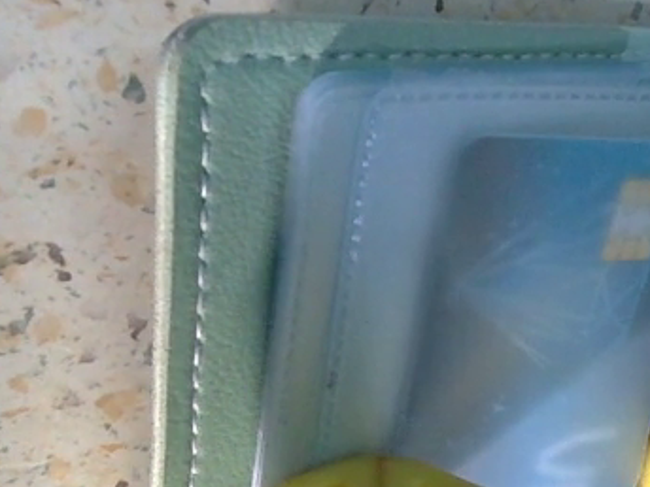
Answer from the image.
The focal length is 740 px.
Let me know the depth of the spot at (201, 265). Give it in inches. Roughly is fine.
About 3in.
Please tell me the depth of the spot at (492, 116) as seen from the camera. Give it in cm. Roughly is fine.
About 8cm.
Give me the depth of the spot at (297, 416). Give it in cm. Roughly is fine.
About 8cm.
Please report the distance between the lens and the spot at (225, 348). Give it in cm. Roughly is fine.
About 8cm.
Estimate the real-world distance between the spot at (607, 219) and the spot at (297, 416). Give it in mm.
About 44mm.
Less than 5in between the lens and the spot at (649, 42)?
Yes.
